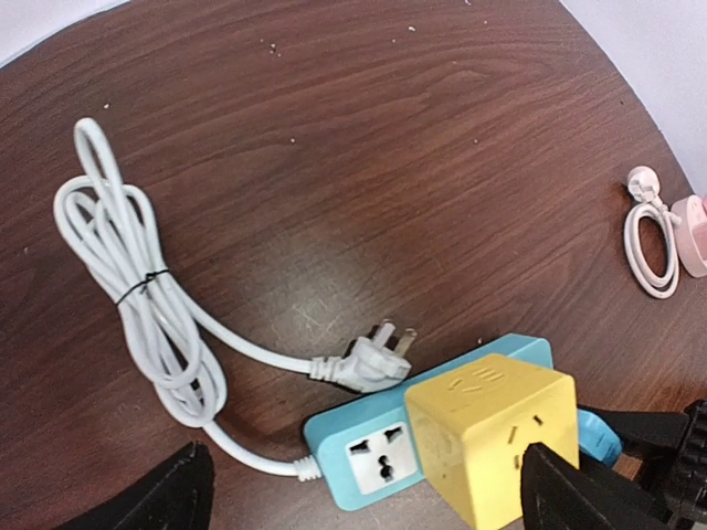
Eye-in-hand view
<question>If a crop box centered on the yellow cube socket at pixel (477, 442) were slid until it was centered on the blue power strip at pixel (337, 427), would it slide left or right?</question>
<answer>Left</answer>
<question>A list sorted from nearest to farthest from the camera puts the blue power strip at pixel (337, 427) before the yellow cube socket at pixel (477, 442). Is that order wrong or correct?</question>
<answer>Wrong</answer>
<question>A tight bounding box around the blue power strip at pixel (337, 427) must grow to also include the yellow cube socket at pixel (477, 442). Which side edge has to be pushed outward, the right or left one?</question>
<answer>Right</answer>
